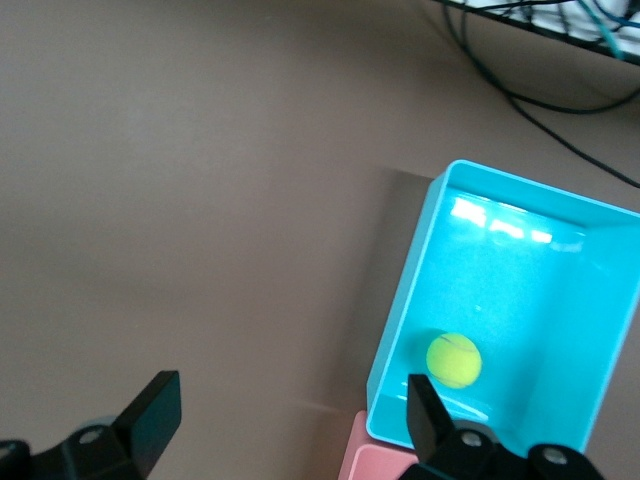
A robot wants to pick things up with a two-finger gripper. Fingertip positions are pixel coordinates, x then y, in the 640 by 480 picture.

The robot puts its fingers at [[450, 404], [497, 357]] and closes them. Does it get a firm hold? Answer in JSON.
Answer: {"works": false, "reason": "slips"}

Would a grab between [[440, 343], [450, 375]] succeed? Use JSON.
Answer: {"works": false, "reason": "too_narrow"}

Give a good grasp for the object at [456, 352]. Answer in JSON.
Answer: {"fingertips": [[426, 378], [476, 335]]}

